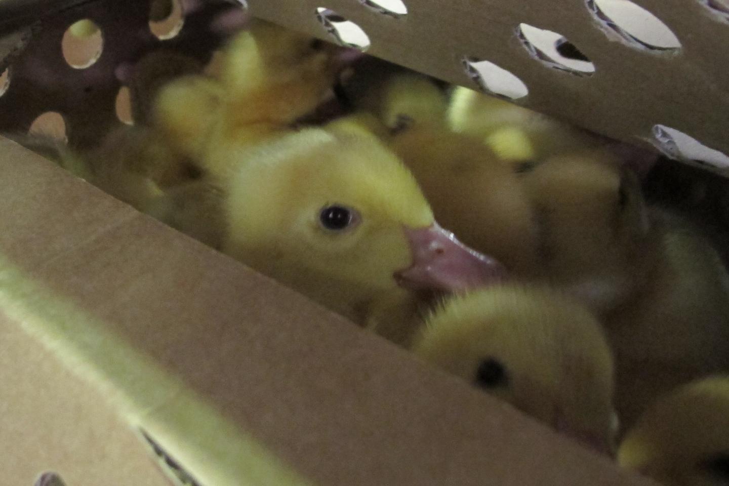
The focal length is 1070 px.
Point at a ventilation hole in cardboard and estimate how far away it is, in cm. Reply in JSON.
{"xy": [549, 50], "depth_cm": 18.9}
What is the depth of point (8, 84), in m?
0.228
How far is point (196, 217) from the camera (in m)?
0.222
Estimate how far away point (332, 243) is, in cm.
19.7
